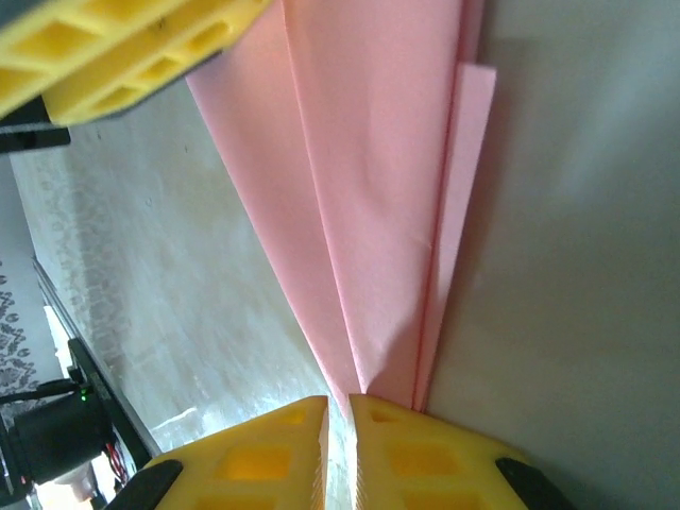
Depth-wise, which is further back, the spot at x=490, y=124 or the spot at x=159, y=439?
The spot at x=159, y=439

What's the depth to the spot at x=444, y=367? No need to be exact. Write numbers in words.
Seven centimetres

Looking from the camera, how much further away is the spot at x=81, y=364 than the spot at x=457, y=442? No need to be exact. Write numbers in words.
Thirty-three centimetres

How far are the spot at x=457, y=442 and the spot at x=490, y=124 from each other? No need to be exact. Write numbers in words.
Five centimetres

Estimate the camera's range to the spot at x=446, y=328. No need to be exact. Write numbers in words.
Seven centimetres

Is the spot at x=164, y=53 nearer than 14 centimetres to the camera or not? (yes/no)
Yes

